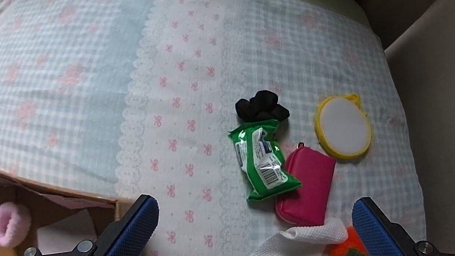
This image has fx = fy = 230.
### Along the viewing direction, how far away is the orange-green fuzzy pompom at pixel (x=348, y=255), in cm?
approx. 25.8 centimetres

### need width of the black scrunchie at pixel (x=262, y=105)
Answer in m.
approx. 0.042 metres

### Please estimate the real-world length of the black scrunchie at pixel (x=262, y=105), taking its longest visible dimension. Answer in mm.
approx. 67 millimetres

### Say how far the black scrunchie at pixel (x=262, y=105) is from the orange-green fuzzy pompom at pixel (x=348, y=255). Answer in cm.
approx. 23.5 centimetres

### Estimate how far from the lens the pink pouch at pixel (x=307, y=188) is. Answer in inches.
approx. 11.3 inches

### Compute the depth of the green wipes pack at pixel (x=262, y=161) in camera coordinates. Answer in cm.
approx. 27.4 centimetres

